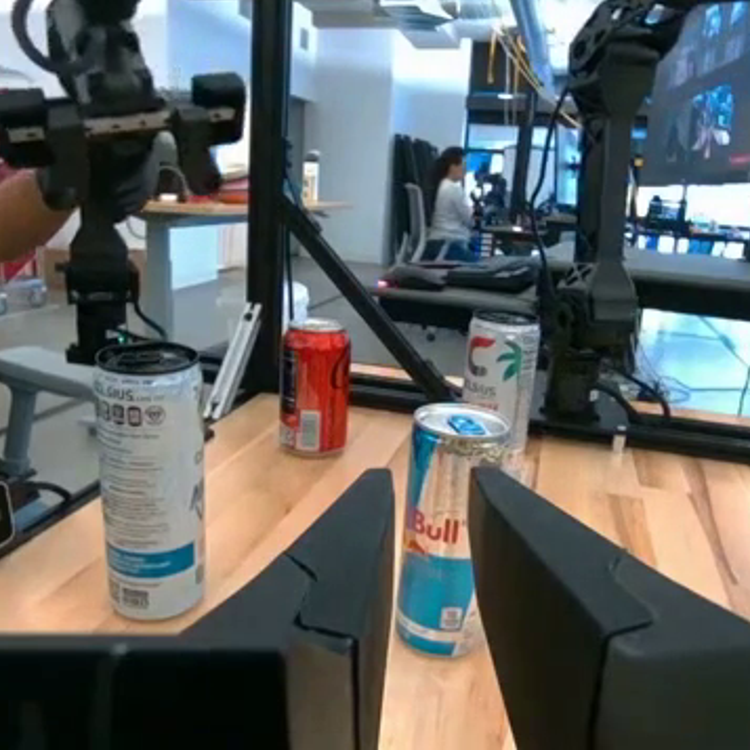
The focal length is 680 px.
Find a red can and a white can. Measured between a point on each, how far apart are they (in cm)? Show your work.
Red can: pixel (316, 364), depth ≈ 59.9 cm
White can: pixel (496, 381), depth ≈ 54.1 cm
Gap across the image ≈ 14.9 cm
Depth gap = 59.9 − 54.1 = 5.8 cm
Total distance = √(gap across the image² + depth gap²) = √(14.9² + 5.8²) = 16.0 cm
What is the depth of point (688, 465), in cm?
68.6
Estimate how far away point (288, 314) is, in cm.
81.1
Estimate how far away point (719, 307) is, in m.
1.117
